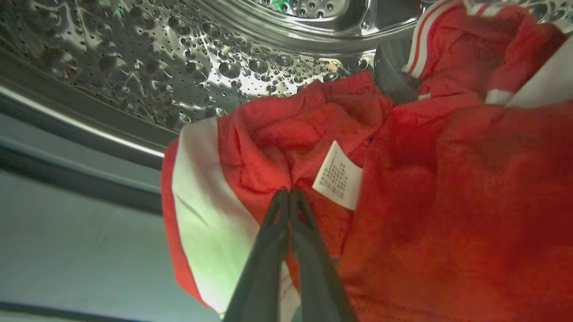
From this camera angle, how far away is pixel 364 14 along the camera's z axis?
0.304m

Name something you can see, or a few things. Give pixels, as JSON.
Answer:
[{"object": "drum", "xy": [179, 67]}, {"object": "white label", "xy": [338, 177]}]
